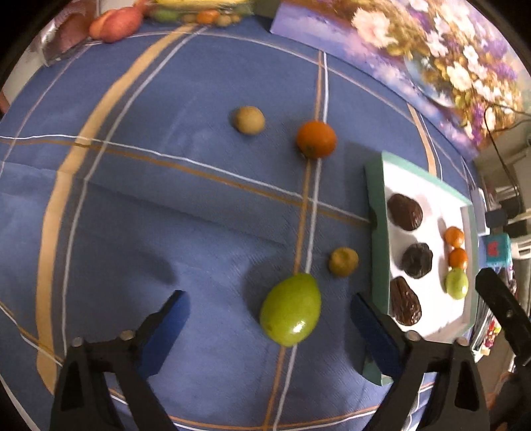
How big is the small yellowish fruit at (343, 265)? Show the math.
True size ≈ 2.4 cm
Opposite edges: (343, 246), (343, 277)
Size in the image = 277 - 246 = 31 px
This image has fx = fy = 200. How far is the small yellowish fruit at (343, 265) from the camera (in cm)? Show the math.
Depth = focal length · true size / size in the image = 200 · 2.4 / 31 = 15.5 cm
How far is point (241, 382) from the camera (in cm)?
12.7
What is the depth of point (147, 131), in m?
0.14
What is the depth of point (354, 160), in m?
0.19
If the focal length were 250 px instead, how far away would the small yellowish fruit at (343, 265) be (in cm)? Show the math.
Depth = focal length · true size / size in the image = 250 · 2.4 / 31 = 19.4 cm
